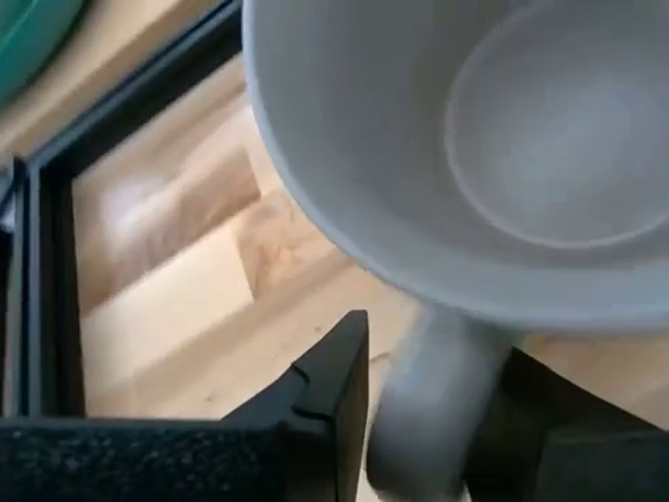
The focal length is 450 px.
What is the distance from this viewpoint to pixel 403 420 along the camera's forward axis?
0.250 ft

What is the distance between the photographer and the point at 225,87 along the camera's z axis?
23.6 cm

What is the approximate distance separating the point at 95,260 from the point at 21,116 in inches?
7.14

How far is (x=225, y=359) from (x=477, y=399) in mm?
123

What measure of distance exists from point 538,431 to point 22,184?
308 millimetres

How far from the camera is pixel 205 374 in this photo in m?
0.176

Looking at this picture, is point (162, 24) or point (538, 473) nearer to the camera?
point (538, 473)

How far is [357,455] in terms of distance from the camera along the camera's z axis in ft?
0.270

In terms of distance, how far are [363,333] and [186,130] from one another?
7.35 inches

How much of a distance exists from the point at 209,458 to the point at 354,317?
2.67 inches

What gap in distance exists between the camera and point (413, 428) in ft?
0.246

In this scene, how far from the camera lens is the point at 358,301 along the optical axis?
15.9cm

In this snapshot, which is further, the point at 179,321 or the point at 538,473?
the point at 179,321

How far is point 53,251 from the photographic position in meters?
0.248

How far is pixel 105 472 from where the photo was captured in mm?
36

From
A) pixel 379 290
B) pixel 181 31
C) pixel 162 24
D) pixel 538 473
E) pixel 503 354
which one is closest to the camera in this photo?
pixel 538 473

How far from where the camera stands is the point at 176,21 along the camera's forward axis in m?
0.299

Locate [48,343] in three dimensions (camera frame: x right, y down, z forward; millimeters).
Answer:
(-133, 43, 212)

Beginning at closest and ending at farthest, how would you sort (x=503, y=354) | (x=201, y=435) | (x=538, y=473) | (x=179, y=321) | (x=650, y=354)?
(x=201, y=435), (x=538, y=473), (x=503, y=354), (x=650, y=354), (x=179, y=321)

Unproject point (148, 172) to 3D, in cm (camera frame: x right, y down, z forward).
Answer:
(-9.7, -4.1, 23.9)

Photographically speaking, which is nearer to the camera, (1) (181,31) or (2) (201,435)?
(2) (201,435)

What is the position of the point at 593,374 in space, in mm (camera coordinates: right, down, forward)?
(71, 34, 120)

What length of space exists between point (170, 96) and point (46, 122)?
13.4 centimetres
